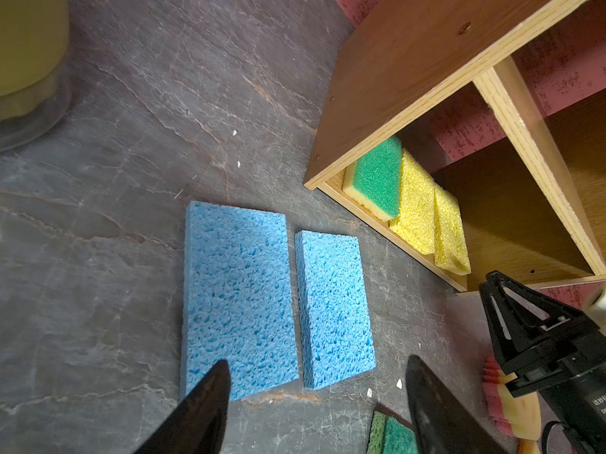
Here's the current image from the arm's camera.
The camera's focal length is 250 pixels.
* **dist the surface at (x=152, y=192) to the surface at (x=220, y=383):** 14.1 cm
* **distance from camera to the surface at (x=152, y=192):** 18.2 cm
* **the surface at (x=353, y=383) z-depth:** 23.6 cm
* **the surface at (x=357, y=168) depth from viewpoint:** 26.6 cm
* **which farther the surface at (x=533, y=344) vs the surface at (x=220, y=383):** the surface at (x=533, y=344)
